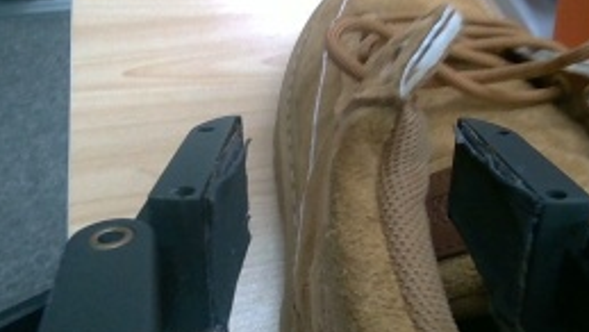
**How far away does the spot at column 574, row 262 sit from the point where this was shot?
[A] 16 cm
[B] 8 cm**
[B]

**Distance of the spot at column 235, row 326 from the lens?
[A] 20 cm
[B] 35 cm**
[A]

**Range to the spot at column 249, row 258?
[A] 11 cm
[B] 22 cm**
[B]

